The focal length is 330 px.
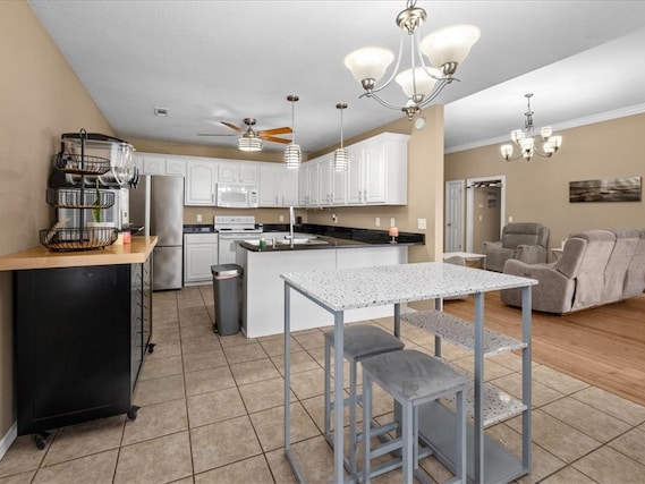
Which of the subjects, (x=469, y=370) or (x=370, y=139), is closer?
(x=469, y=370)

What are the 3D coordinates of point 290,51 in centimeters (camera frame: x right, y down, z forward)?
(-26, -152, 262)

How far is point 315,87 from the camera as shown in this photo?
132 inches

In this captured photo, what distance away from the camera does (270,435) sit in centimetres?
183

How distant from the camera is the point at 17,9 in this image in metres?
1.80

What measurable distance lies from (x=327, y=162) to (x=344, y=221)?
42.5 inches

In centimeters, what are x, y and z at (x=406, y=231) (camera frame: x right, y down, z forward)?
(109, -14, 437)

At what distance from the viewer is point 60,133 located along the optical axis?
254cm

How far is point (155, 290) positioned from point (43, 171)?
315 centimetres

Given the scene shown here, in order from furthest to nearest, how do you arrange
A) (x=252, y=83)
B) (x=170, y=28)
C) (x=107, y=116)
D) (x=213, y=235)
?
(x=213, y=235), (x=107, y=116), (x=252, y=83), (x=170, y=28)

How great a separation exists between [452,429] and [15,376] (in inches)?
94.3

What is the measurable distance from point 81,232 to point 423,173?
350 cm

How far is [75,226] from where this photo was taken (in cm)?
218

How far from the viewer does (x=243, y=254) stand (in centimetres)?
344

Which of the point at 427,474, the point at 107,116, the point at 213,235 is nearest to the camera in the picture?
the point at 427,474

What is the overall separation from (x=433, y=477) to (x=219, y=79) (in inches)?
136

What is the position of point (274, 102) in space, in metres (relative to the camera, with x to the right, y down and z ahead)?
(-0.56, -1.61, 3.78)

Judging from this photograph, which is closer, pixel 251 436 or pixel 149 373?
pixel 251 436

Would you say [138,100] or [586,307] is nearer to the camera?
[138,100]

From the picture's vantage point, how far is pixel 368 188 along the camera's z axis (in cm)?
446

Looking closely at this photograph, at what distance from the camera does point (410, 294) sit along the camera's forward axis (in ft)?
4.37

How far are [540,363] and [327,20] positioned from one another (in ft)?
10.3

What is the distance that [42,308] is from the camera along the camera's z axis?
5.37ft
